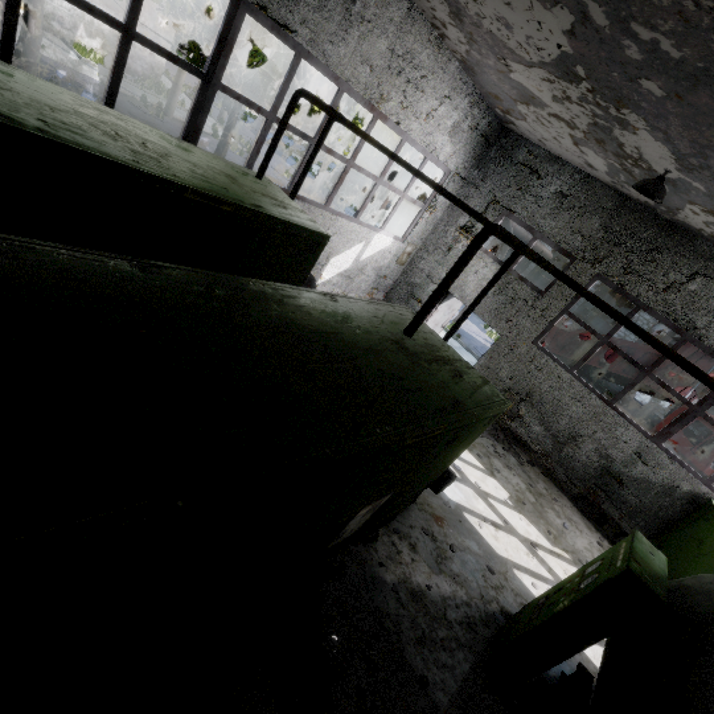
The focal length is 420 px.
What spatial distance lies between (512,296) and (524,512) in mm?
6421

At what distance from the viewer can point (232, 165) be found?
7.16 metres

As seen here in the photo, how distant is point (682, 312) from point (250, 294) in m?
11.5

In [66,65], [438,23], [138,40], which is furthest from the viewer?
[66,65]

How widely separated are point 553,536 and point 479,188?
10.3 meters

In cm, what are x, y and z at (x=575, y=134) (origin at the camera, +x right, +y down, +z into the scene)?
(471, -480, 980)

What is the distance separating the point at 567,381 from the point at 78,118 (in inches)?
487

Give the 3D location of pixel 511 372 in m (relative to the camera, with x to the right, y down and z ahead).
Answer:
(4.69, 0.53, 13.29)

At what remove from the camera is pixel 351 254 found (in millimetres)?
12900

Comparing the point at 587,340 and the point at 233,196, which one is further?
the point at 587,340

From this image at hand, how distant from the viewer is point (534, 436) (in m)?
12.9

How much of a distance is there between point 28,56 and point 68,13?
58.4ft

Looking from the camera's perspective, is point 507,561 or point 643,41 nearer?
point 643,41

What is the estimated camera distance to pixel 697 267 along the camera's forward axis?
10843 millimetres

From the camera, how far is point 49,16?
21.7 meters

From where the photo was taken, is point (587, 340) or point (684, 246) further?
point (587, 340)

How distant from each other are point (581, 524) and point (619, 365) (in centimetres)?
966

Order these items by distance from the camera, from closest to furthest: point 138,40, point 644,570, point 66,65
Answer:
point 644,570 → point 138,40 → point 66,65

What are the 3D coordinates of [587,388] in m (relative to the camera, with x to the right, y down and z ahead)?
(6.39, 0.92, 12.15)

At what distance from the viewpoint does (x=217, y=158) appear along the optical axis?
702cm

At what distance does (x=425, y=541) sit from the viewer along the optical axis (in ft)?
23.5

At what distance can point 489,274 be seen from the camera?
1370 centimetres

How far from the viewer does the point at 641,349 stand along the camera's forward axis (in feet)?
59.0
